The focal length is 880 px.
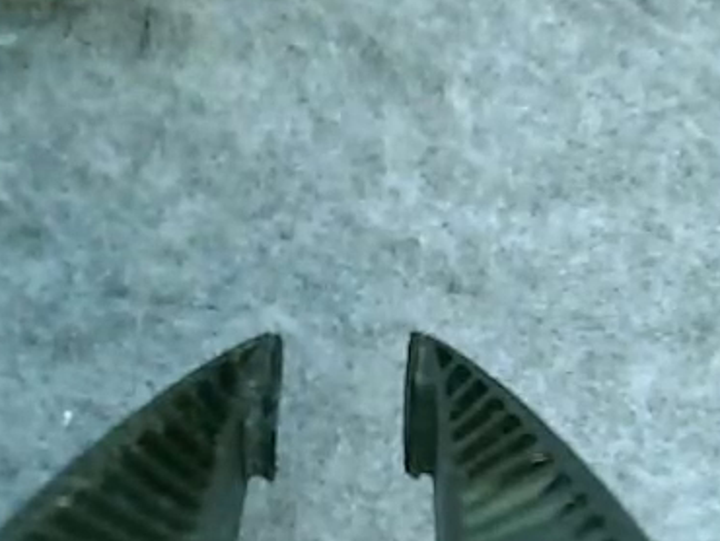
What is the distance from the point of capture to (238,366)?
4.49 inches

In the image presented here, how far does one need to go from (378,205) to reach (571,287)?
0.034 meters

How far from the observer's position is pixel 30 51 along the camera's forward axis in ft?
0.427

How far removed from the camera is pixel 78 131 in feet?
0.429

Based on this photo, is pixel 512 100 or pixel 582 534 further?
pixel 512 100

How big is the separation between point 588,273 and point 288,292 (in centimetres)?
4.8

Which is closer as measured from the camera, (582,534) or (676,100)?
(582,534)

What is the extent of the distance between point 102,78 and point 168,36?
0.012 m

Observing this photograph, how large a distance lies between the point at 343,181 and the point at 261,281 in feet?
0.065

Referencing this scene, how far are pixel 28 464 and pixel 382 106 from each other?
0.244ft

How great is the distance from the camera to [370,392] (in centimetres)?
13.6

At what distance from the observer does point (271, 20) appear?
0.443 feet

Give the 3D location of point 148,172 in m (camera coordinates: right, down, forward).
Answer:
(-0.032, -0.015, 0.132)

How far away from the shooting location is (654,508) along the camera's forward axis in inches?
5.60

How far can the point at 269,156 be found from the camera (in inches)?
5.30

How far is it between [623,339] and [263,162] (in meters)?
0.064

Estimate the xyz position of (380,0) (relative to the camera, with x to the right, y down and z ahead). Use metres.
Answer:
(0.003, -0.043, 0.137)

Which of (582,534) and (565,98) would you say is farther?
(565,98)

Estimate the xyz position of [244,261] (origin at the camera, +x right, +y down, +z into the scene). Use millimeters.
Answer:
(-18, -1, 134)

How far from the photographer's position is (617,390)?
5.58 inches

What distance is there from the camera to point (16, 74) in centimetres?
13.0
